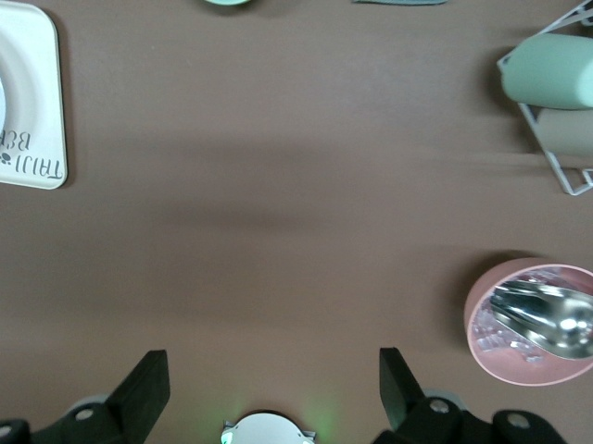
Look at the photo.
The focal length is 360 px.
Pixel (473, 315) lies at roughly 504 millimetres from the camera.
From pixel (550, 44) to pixel (278, 291) it is 490 millimetres.
In this image, the depth of pixel (278, 291) is roughly 611 millimetres.
Depth-wise, of pixel (321, 133) and pixel (89, 320), the nearer is pixel (321, 133).
Pixel (550, 44) has a depth from the camera of 379 millimetres.
